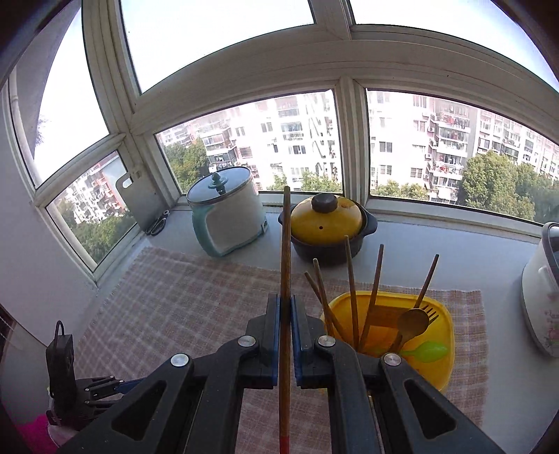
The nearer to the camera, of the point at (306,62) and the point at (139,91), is the point at (306,62).
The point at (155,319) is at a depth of 0.405 meters.
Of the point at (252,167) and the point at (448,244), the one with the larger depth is the point at (252,167).
